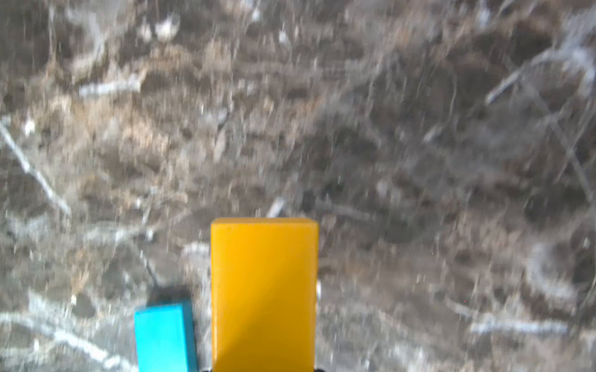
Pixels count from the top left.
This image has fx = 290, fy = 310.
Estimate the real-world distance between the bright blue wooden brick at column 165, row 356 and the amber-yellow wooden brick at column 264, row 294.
11.3 centimetres.
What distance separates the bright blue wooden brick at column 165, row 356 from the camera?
14.1 centimetres.
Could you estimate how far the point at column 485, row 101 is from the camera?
18.5 centimetres.
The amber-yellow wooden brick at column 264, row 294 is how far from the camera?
7.2 centimetres.
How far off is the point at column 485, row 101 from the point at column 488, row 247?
7.6 centimetres.
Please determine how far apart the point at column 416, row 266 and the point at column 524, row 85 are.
11.2 centimetres.
